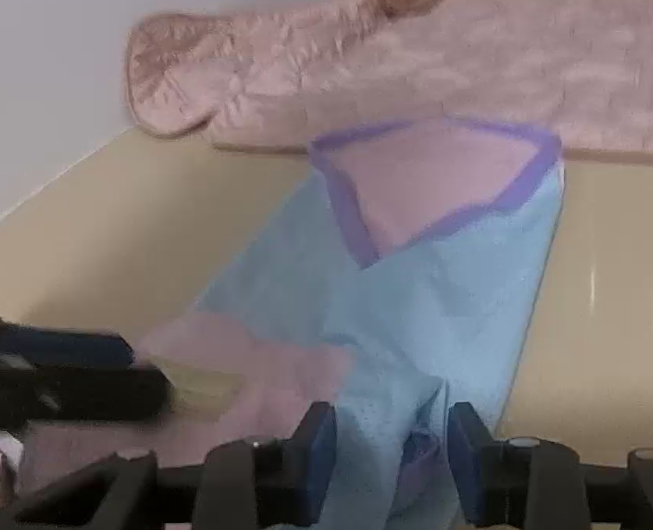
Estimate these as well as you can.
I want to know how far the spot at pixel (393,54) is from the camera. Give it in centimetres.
approx. 54cm
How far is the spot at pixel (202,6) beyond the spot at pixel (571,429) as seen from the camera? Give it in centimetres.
approx. 54cm
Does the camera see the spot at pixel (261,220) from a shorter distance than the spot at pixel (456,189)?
nope
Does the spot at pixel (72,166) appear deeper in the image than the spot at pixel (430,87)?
yep
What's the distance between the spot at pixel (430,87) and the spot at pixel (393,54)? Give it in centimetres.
approx. 12cm
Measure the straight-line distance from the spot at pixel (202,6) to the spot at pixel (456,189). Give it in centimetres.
approx. 57cm
